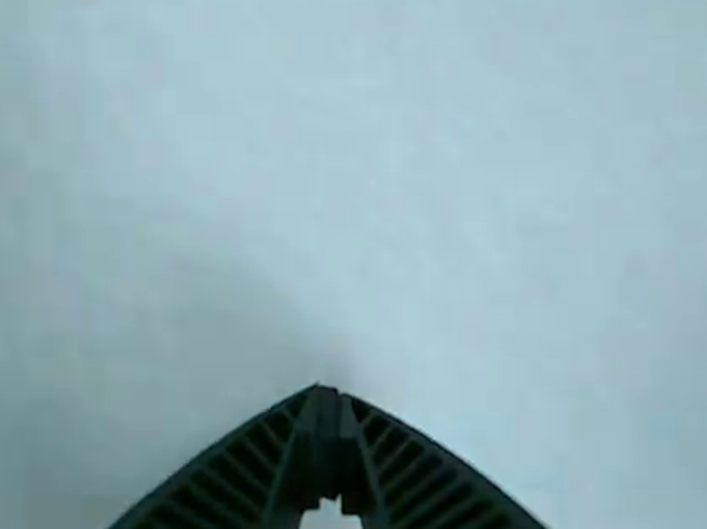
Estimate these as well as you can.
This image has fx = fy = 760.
The camera is separated from the surface at x=308, y=409 by 117 mm.
The picture puts the surface at x=27, y=445 at a depth of 143 mm.
Looking through the camera, the surface at x=21, y=392 is about 141 mm away.
